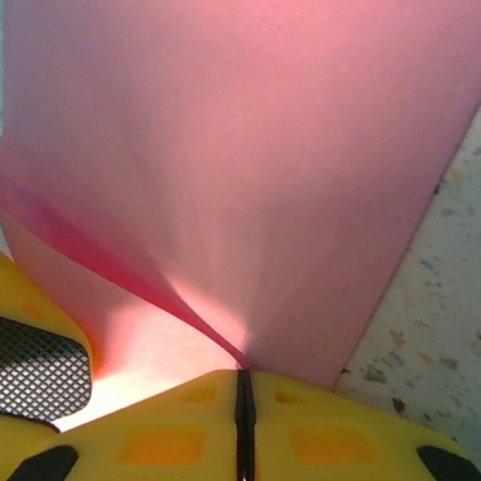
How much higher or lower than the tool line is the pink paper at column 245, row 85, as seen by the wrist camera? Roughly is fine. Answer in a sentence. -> You need 0.06 m up.
